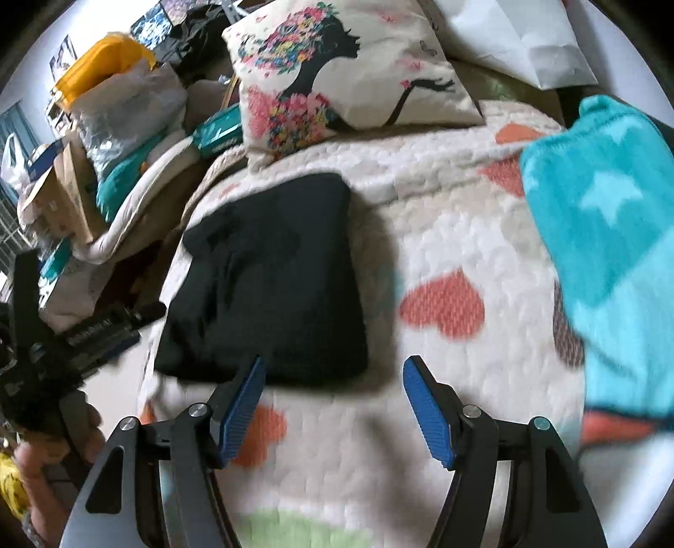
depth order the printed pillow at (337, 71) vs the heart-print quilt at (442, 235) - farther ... the printed pillow
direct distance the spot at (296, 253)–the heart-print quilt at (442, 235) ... 13 centimetres
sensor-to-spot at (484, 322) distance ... 16 centimetres
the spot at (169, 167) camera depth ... 42 centimetres
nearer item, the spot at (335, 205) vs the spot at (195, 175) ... the spot at (335, 205)
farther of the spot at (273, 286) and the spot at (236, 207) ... the spot at (236, 207)
